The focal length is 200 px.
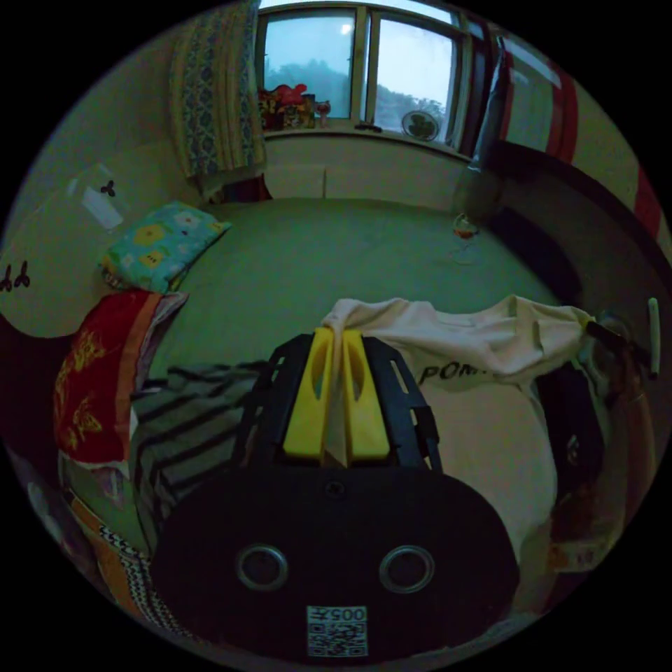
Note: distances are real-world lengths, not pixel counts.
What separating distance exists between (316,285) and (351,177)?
1197 millimetres

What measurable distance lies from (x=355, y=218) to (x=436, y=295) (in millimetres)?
714

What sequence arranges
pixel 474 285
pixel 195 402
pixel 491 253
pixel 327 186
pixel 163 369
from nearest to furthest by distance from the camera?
pixel 195 402
pixel 163 369
pixel 474 285
pixel 491 253
pixel 327 186

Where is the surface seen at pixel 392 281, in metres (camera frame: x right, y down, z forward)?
(0.190, -0.219, 0.670)

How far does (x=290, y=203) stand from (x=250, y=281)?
3.123 ft

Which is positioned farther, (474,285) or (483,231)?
(483,231)

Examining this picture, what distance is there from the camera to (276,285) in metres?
0.629

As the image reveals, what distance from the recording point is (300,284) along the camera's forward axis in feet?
2.082

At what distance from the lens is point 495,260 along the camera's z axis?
2.864 feet

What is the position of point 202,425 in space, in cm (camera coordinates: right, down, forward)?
(-21.5, 12.9, 24.7)

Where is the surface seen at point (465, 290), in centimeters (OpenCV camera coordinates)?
(50.7, -21.3, 68.1)

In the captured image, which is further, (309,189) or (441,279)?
(309,189)

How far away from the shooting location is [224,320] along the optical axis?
537mm

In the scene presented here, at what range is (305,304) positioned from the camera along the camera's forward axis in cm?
58.2

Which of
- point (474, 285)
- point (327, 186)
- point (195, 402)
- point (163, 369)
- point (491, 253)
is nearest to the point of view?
point (195, 402)

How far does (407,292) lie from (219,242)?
3.140 feet

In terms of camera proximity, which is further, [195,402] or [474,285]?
[474,285]

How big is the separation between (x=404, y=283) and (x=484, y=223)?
150.9cm

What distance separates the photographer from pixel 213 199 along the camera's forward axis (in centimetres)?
117.2

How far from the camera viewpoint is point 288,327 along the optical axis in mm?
528

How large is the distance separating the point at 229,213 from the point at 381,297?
51.83 inches

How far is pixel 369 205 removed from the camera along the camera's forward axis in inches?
47.09

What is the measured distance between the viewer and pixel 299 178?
3.815 ft
